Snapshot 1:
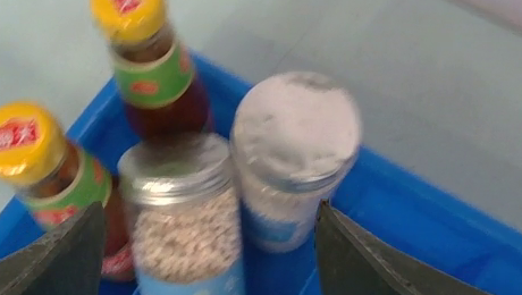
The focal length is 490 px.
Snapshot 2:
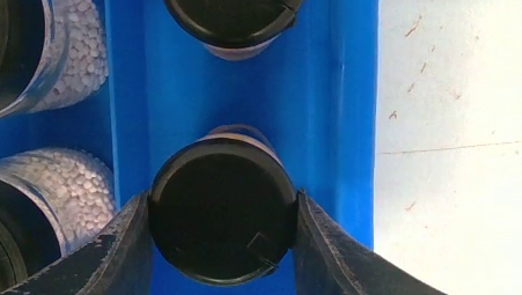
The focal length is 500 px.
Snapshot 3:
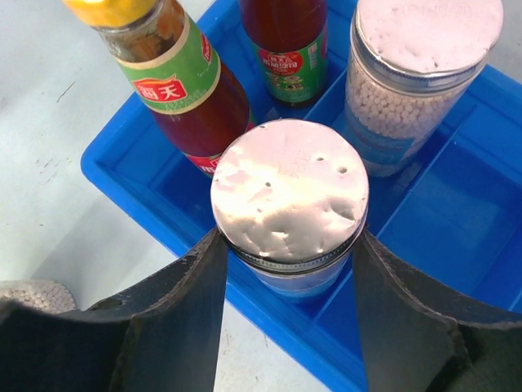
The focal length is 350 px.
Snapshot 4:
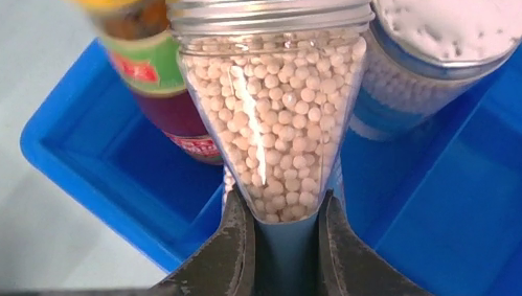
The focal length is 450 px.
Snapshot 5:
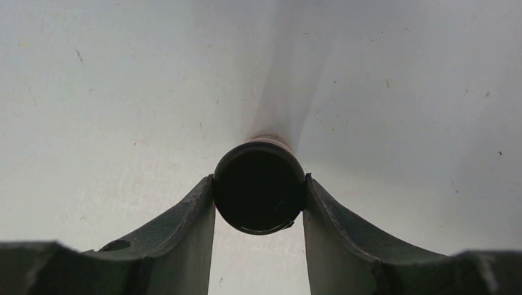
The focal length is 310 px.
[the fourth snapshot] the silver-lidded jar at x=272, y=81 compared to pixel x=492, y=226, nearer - The silver-lidded jar at x=272, y=81.
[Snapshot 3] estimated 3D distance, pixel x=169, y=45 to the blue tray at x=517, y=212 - 26 centimeters.
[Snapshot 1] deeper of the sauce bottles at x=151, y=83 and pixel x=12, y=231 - Pixel x=12, y=231.
